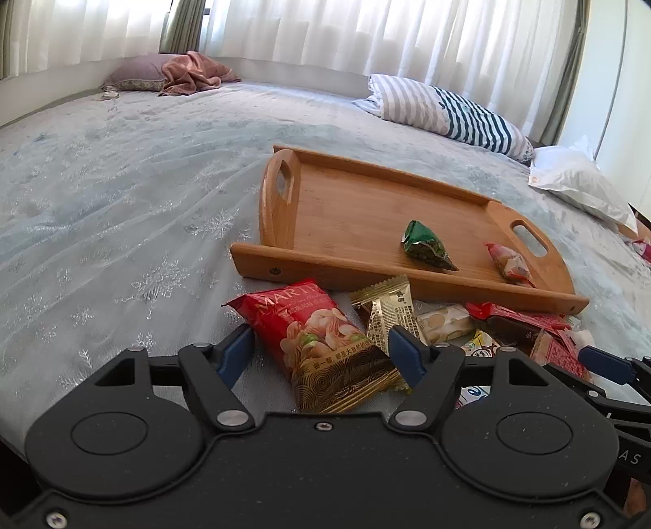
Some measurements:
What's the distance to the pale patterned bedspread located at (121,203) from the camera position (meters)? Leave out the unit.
0.239

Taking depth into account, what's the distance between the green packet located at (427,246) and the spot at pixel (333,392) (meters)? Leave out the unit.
0.162

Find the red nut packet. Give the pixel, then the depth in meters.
(321,337), 0.142 metres

